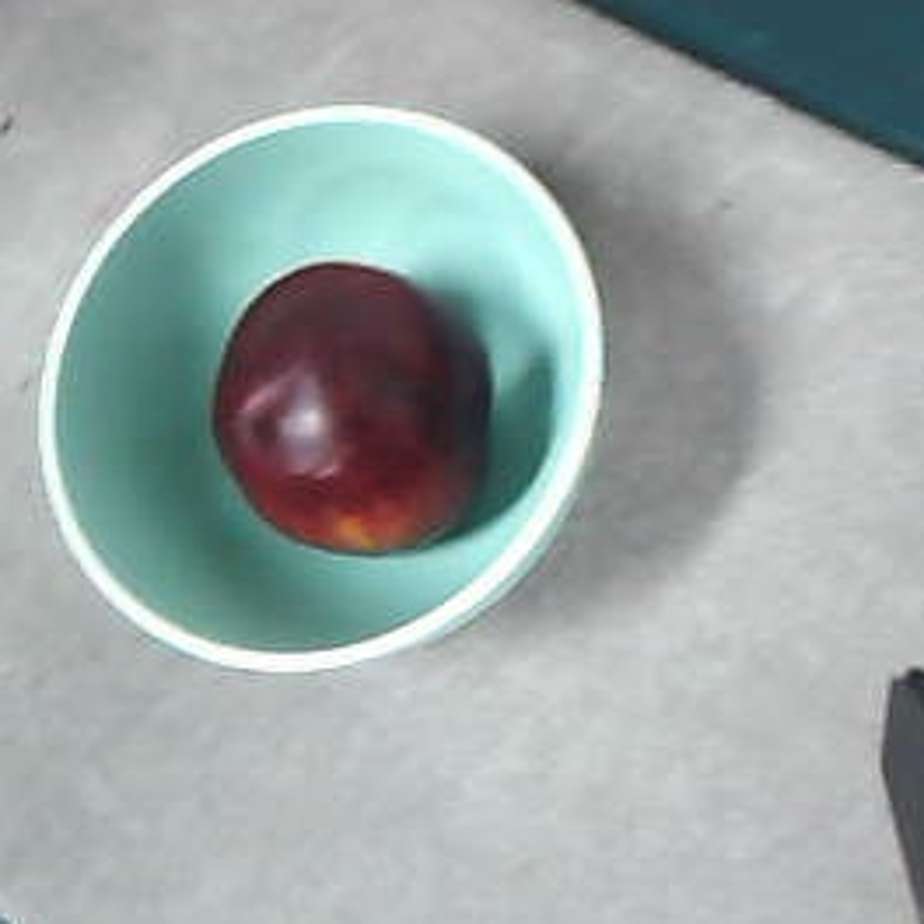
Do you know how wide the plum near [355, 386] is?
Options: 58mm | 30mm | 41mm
58mm
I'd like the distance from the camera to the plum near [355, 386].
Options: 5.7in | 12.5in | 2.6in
12.5in
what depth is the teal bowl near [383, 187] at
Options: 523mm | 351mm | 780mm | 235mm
351mm
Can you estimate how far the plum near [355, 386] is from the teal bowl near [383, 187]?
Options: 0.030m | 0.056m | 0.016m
0.056m
